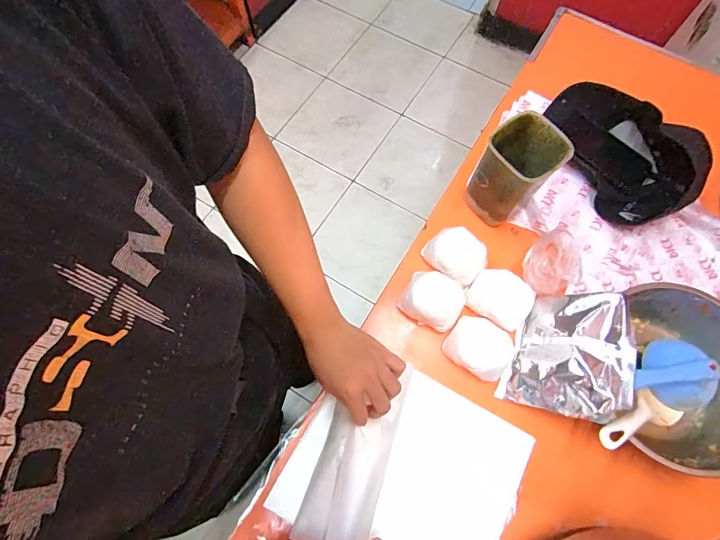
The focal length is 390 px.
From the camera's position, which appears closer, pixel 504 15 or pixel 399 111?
pixel 399 111

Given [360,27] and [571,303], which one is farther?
[360,27]

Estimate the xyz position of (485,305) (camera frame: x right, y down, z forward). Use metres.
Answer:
(0.187, 0.053, 0.583)

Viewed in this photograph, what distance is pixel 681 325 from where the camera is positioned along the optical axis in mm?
563

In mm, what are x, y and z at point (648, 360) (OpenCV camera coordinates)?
(402, 126, 545)

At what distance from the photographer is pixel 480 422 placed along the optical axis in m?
0.550

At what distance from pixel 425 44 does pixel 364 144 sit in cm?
66.4

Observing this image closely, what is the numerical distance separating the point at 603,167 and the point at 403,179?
98.5cm

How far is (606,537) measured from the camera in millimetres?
453

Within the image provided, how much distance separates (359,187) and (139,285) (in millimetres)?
1437

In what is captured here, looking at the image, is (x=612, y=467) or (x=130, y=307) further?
(x=612, y=467)

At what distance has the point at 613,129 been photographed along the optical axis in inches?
27.64

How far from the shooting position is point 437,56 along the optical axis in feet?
6.185

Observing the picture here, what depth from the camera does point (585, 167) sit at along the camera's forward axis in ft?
2.269

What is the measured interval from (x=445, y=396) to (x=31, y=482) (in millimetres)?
473

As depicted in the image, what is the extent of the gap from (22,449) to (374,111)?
176.7cm

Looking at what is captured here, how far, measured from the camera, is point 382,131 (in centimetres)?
171.7

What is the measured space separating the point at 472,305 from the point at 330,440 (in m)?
0.278

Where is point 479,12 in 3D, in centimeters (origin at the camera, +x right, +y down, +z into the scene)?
(61.4, -132.1, 200.7)

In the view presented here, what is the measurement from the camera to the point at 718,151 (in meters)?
1.087

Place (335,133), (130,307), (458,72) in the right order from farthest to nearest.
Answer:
(458,72) → (335,133) → (130,307)

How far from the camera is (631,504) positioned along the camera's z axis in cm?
49.2

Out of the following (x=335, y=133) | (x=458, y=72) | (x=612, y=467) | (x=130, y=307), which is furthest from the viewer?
(x=458, y=72)
